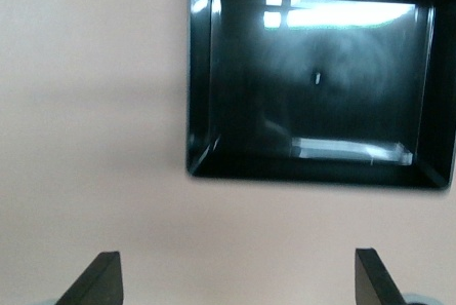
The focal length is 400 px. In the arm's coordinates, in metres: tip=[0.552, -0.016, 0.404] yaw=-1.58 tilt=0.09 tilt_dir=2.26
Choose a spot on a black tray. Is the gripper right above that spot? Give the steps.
Black tray: at (320, 82)
Going straight down, the gripper lands at: (274, 104)
Offset right in the image ≈ 0.065 m
Offset up in the image ≈ 0.031 m
Image right, in the arm's axes = (cos(yaw), sin(yaw)) = (cos(-1.58), sin(-1.58)) = (-0.009, -1.000)
Image up, in the arm's axes = (-sin(yaw), cos(yaw)) = (1.000, -0.009)
Move = offset right × image right + offset up × image up = 0.065 × (-0.009, -1.000) + 0.031 × (1.000, -0.009) = (0.030, -0.065) m
Target = tip + move = (0.552, -0.016) + (0.030, -0.065) = (0.582, -0.081) m
Distance to move = √(0.030² + (-0.065)²) = 0.072 m
Lined up (within 0.02 m)? 0.072 ≥ 0.02, so no
